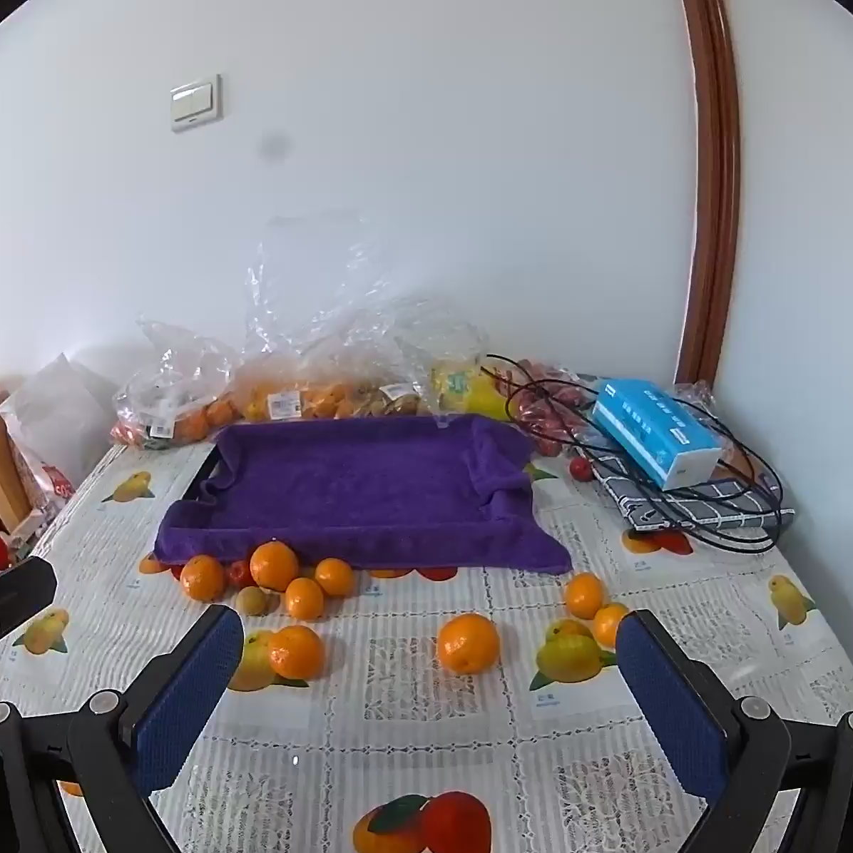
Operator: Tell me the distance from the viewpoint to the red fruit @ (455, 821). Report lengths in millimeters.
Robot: 208 millimetres
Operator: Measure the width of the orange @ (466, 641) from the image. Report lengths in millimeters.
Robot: 44 millimetres
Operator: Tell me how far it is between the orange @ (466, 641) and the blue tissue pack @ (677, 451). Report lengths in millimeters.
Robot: 303 millimetres
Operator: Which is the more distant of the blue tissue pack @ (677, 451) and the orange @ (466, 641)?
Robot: the blue tissue pack
